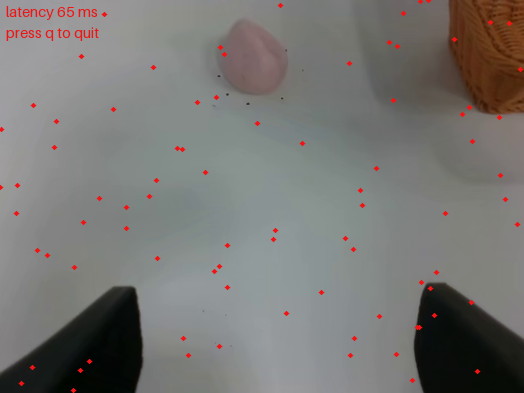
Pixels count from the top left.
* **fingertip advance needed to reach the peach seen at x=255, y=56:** 15.0 inches
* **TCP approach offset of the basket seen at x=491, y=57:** 11.5 inches
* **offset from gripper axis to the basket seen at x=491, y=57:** Right 8.3 inches, up 1.9 inches
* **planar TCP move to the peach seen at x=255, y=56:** Left 0.3 inches, up 1.8 inches
